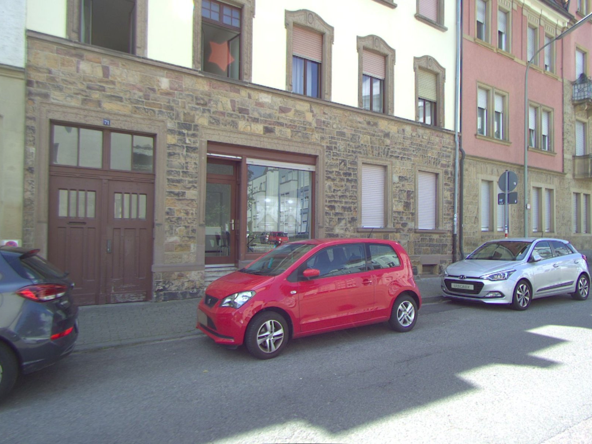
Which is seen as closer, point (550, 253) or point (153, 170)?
point (153, 170)

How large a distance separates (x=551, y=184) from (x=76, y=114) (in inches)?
704

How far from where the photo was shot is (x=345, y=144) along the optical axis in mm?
10207

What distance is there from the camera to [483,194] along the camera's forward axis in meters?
13.7

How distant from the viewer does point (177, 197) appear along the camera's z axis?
7869 millimetres

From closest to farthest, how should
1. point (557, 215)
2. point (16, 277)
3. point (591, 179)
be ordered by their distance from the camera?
point (16, 277), point (557, 215), point (591, 179)

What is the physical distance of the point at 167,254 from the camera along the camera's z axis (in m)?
7.76

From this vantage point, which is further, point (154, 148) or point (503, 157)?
point (503, 157)

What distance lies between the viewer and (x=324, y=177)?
385 inches

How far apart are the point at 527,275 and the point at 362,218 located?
4483mm

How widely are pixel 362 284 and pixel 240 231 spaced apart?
423 cm

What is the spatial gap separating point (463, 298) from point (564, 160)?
12.8 meters

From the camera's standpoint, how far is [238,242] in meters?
8.78

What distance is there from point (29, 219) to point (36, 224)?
14 cm

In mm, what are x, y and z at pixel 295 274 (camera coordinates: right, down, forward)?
(-1, 672, 4844)

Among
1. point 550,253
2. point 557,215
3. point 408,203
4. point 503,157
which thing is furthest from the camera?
point 557,215

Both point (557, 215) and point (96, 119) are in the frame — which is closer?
point (96, 119)

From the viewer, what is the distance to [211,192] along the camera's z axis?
1359 centimetres

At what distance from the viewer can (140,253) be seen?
7736 mm

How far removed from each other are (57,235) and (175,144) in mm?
2797

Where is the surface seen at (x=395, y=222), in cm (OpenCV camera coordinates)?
(305, 1, 1106)

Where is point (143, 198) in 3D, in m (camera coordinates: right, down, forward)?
(-3.91, -0.58, 9.47)

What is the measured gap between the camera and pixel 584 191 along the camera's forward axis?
17.6 meters
